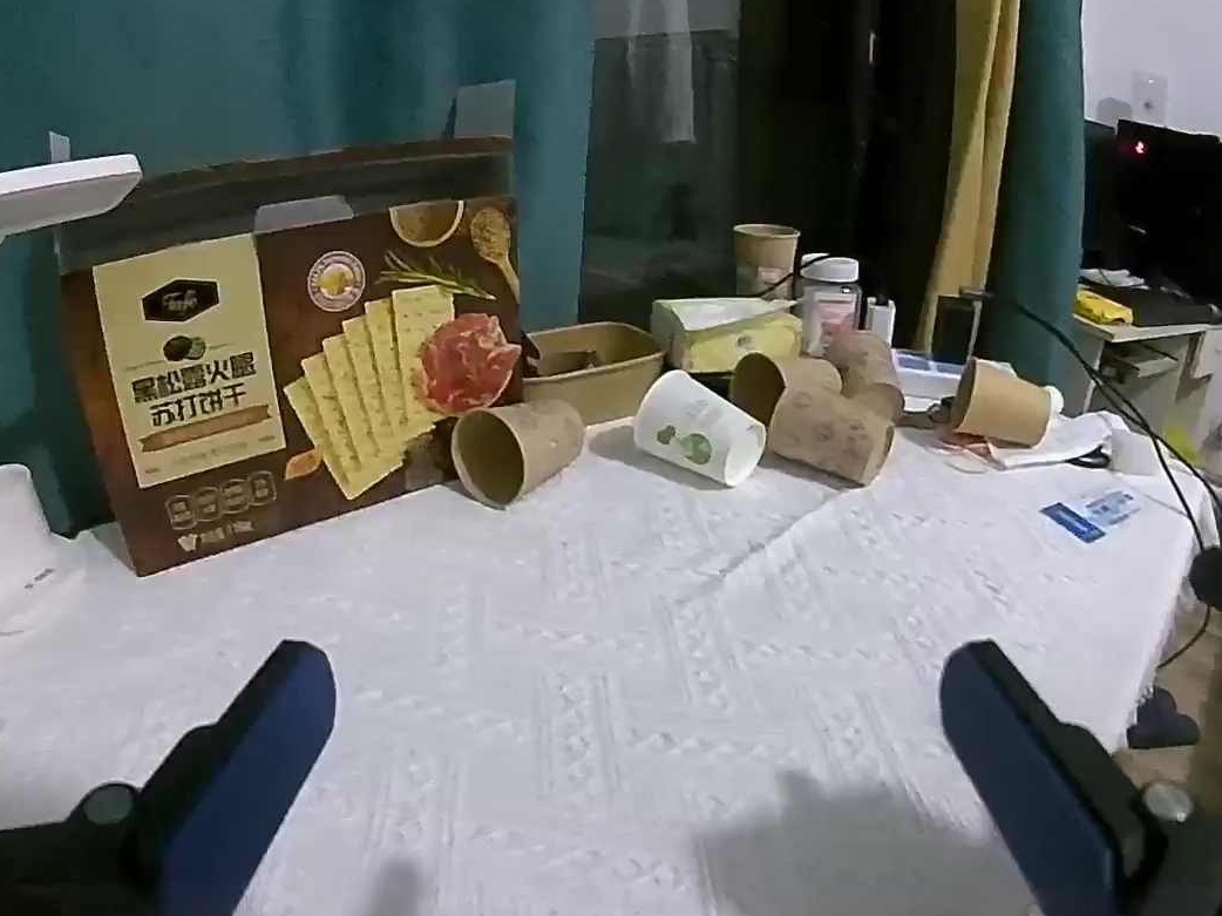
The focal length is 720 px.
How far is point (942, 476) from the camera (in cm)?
56.5
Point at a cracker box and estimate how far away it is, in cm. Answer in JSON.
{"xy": [280, 339], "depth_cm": 43.1}
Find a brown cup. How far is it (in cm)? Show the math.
Position in the image: (509, 449)
Endpoints: (455, 464), (583, 442)
Apparent size = sqrt((583 - 455)**2 + (464 - 442)**2) = 130 px
Actual size ~ 9.9 cm
Depth = focal length * actual size / apparent size = 720 * 9.9 / 130 = 54.8 cm
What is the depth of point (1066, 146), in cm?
97.2
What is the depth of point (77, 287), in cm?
33.2
